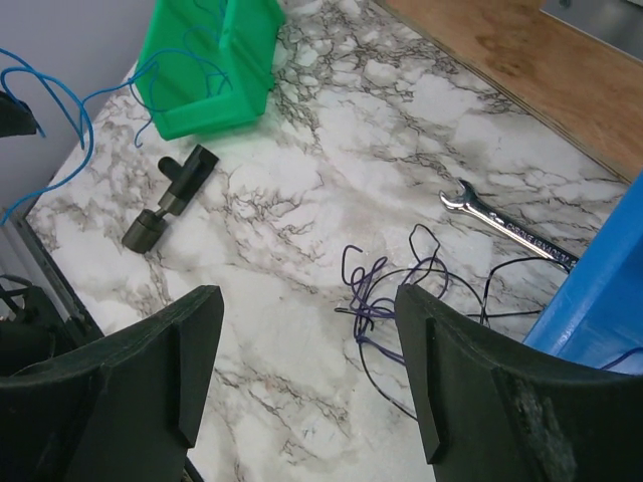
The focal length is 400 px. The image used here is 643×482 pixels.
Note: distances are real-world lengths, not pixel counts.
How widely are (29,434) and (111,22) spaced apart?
680 millimetres

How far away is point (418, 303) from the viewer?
11.9cm

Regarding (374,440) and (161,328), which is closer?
(161,328)

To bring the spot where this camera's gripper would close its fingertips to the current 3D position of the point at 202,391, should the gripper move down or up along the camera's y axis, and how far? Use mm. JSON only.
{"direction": "down", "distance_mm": 27}

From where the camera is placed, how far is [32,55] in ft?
1.733

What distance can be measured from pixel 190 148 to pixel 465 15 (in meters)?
0.305

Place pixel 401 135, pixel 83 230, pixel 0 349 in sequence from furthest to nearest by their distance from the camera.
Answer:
pixel 83 230 > pixel 0 349 > pixel 401 135

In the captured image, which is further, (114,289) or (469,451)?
(114,289)

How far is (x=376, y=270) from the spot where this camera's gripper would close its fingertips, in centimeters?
15.7

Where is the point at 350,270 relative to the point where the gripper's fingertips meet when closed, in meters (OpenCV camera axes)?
(0.026, 0.002, 0.160)

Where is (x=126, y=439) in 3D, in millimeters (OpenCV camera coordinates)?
(-39, 39, 77)

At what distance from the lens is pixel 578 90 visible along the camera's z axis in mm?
264

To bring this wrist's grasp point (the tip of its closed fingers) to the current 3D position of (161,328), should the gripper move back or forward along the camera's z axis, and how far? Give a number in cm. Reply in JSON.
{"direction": "back", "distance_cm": 5.1}

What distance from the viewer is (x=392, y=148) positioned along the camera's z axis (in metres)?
0.328

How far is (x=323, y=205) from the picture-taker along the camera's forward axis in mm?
340

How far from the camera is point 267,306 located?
13.04 inches

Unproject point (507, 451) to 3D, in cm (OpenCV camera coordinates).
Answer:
(3.0, 3.4, 6.3)

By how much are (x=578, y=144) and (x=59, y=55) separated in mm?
643

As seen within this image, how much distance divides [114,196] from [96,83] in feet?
0.780

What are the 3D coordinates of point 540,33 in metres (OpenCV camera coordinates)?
(0.160, -0.155, 0.289)

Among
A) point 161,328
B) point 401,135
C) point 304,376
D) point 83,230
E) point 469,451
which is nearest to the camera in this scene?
point 469,451

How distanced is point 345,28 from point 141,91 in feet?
0.714

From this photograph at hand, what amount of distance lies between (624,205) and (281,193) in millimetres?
270

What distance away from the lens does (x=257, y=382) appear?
313 millimetres

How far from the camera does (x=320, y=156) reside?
0.358 m

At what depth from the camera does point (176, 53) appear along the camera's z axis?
1.448 feet
